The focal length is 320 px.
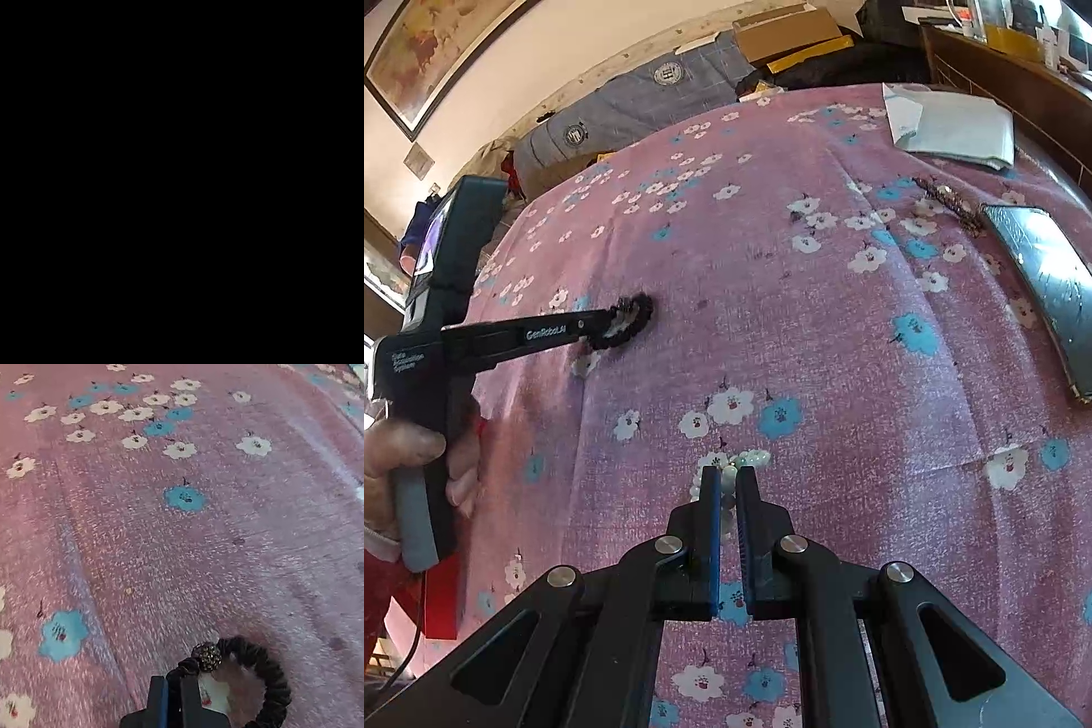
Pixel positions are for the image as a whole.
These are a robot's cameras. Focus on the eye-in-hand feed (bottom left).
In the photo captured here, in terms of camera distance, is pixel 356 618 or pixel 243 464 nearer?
pixel 356 618

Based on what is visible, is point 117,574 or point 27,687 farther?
point 117,574

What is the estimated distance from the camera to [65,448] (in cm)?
21.4

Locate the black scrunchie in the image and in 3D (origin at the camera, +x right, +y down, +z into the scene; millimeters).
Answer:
[258,687], at (35, 62, 132)

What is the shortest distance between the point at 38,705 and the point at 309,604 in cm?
14.1

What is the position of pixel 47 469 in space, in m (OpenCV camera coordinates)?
(-0.089, -0.054, 0.202)

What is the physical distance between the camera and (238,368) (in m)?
0.303

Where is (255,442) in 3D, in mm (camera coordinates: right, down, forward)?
(54, -78, 229)

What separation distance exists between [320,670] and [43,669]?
0.131 meters

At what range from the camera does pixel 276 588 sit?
6.34 inches

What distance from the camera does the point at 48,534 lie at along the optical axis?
0.564 ft

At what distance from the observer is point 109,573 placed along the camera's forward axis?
0.525 feet

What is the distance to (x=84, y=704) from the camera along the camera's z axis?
122mm

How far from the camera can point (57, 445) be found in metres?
0.217

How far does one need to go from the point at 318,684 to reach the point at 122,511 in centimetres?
13.9

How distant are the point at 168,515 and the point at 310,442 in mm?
139

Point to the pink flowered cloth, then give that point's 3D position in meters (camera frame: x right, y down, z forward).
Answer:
(123, 524), at (-0.032, -0.012, 0.178)

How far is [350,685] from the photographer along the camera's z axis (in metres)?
0.133
